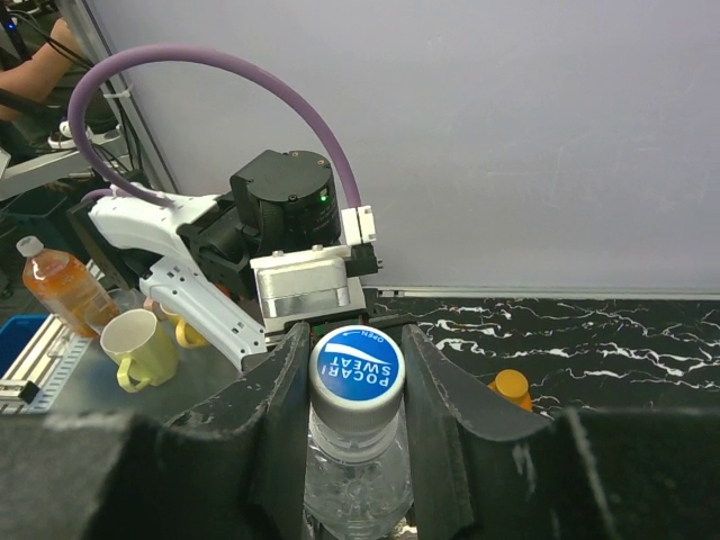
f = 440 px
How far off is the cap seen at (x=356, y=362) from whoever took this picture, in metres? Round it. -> About 0.12 metres
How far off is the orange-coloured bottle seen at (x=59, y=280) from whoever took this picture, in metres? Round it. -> About 0.71 metres
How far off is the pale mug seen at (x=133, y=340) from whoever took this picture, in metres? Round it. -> About 0.66 metres
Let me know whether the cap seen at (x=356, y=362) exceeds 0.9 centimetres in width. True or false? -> True
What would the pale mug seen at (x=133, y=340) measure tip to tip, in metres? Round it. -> About 0.13 metres
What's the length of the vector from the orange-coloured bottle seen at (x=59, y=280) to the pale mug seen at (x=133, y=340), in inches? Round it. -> About 7 inches
